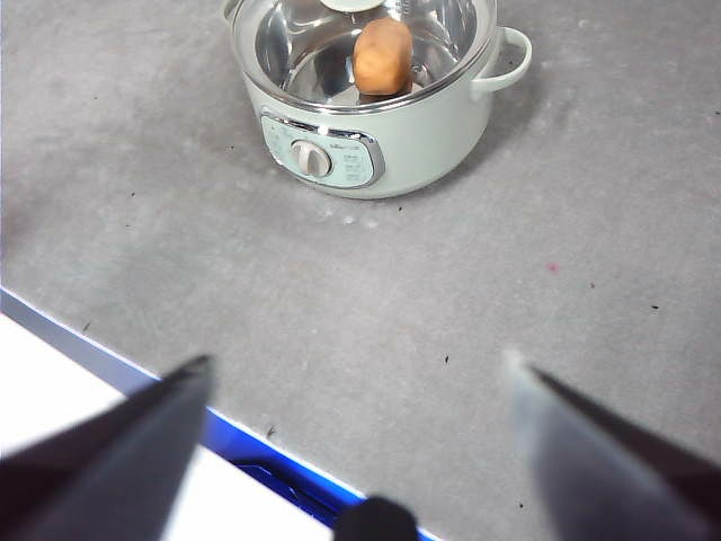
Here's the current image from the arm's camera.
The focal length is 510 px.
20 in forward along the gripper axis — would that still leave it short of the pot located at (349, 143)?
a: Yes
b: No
b
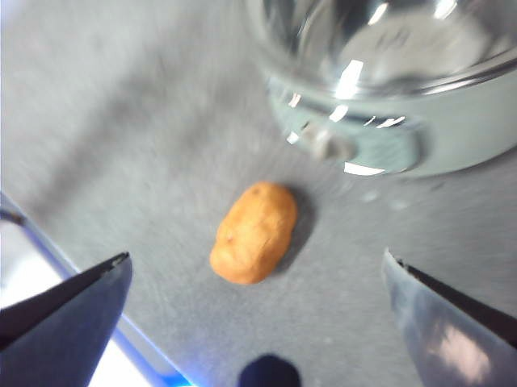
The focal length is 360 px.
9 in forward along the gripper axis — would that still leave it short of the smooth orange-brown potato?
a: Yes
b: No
b
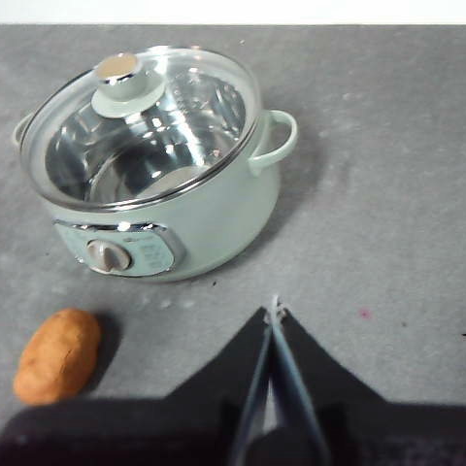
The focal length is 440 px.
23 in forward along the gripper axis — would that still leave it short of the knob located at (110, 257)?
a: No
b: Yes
a
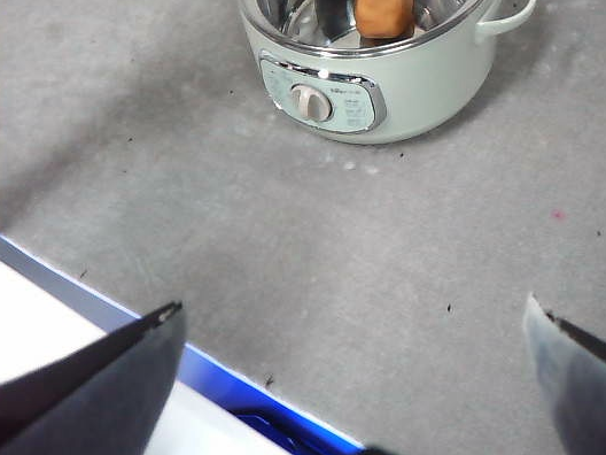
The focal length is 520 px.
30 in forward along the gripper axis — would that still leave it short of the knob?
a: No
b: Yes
a
